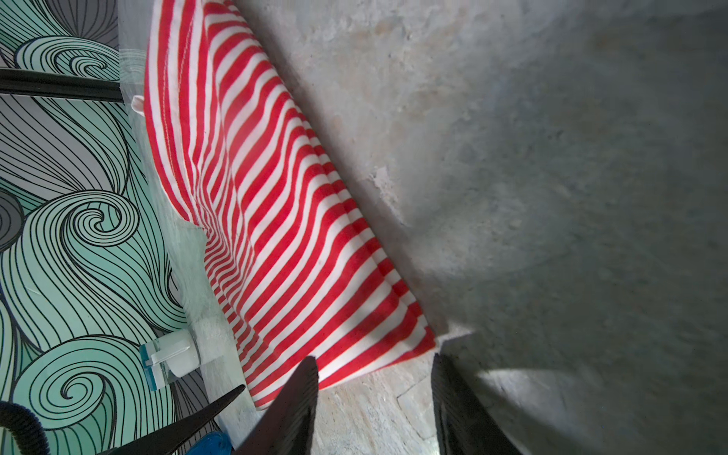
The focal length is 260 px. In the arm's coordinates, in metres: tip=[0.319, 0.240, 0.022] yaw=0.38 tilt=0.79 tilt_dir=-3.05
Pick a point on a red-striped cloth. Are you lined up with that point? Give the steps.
Red-striped cloth: at (309, 288)
Spot straight below the gripper: (382, 358)
Gap right in the image ≈ -0.045 m
Gap up in the image ≈ 0.012 m
Image right, in the arm's axes = (cos(yaw), sin(yaw)) = (cos(0.38), sin(0.38)) = (0.929, 0.371)
Image up, in the arm's axes = (-sin(yaw), cos(yaw)) = (-0.371, 0.929)
Move = gap right × image right + gap up × image up = -0.045 × (0.929, 0.371) + 0.012 × (-0.371, 0.929) = (-0.046, -0.006) m
Target = tip + move = (0.319, 0.240) + (-0.046, -0.006) = (0.273, 0.234) m
Length of the move = √((-0.046)² + (-0.006)²) = 0.046 m
Lined up (within 0.02 m)? 0.046 ≥ 0.02, so no
